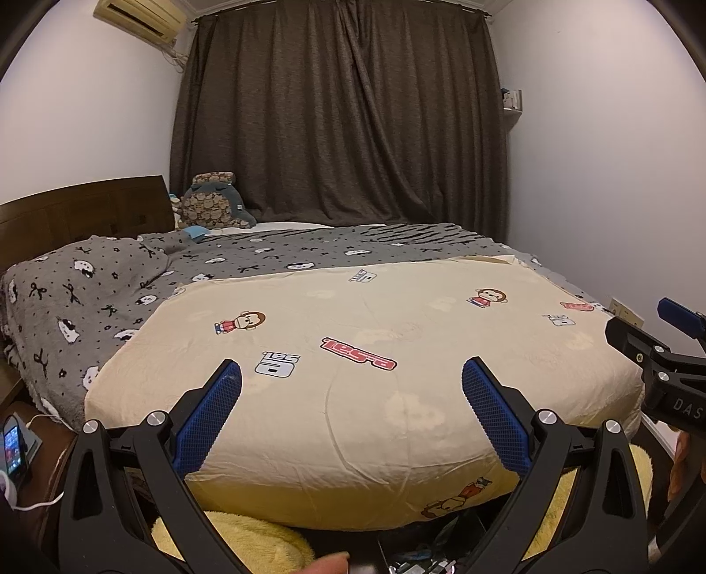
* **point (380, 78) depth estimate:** 147.6 centimetres
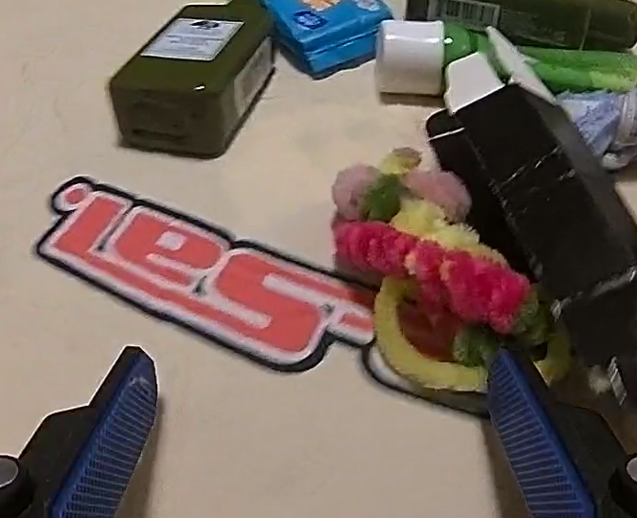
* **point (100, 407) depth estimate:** 9.7 centimetres
